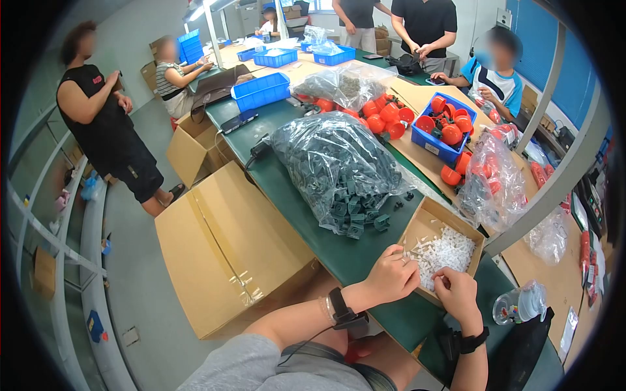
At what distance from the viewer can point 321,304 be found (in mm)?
318

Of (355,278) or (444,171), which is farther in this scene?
(444,171)

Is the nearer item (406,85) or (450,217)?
(450,217)

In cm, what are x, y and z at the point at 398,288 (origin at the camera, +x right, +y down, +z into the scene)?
(14.3, 15.6, 29.4)

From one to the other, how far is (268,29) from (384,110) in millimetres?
2534

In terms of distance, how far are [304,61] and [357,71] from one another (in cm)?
75.0

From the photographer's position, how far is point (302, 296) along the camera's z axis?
0.553 metres

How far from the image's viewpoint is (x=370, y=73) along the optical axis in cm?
57.7

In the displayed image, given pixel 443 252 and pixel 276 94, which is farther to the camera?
pixel 276 94

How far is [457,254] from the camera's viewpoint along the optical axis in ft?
1.134

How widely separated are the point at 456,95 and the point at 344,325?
112.1 centimetres

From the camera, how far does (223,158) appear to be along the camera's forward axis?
80.1cm

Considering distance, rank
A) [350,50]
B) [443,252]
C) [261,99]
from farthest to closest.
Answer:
[350,50]
[261,99]
[443,252]

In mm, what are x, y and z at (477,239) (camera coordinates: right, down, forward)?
(379, 100, 342)

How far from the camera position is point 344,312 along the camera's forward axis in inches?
11.89

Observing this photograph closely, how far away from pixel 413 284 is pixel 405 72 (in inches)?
43.59

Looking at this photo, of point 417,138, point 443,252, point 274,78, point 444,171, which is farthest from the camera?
point 274,78

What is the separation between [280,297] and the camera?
0.553 metres

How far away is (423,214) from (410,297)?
0.201m

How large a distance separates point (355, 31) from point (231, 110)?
5.432ft

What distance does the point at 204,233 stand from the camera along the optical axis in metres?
0.535

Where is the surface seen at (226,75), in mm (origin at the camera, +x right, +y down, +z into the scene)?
(-478, -667, 872)

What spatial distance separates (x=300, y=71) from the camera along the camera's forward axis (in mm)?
995
